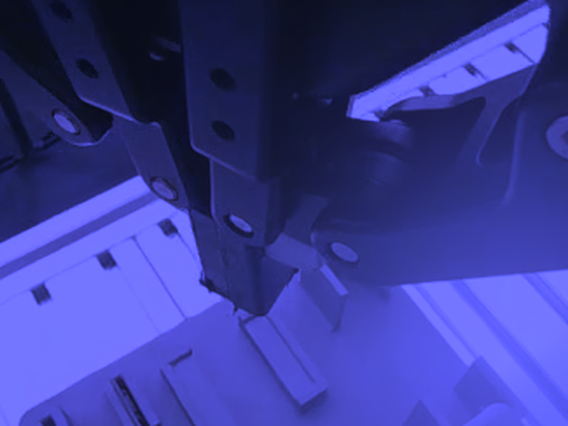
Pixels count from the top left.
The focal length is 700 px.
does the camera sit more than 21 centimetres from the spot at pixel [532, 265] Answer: no
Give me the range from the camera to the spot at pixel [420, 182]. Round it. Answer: The camera is 11 centimetres from the spot at pixel [420, 182].
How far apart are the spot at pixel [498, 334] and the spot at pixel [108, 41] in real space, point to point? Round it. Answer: It's about 33 centimetres.
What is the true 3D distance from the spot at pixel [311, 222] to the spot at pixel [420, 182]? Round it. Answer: 2 centimetres
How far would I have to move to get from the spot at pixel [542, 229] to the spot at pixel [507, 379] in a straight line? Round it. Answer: My estimate is 30 centimetres.
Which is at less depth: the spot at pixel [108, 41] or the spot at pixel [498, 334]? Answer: That would be the spot at pixel [108, 41].
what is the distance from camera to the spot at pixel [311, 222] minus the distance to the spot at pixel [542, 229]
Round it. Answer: About 3 centimetres further away.
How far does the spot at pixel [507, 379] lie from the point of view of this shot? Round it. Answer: Somewhere near 36 centimetres.
